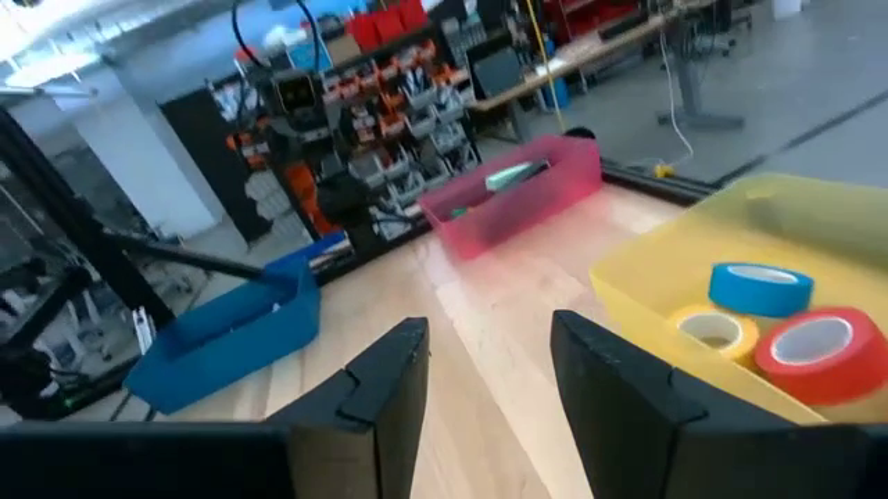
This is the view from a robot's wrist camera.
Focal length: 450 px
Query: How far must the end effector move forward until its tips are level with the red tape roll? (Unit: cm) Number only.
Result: 12.7
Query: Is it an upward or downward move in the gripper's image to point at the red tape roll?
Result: down
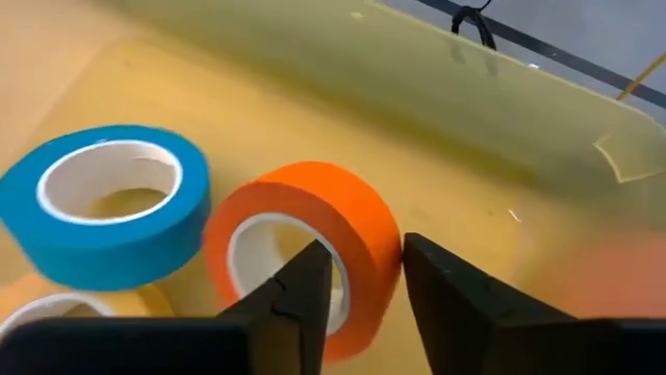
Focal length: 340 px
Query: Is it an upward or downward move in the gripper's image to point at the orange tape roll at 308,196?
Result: up
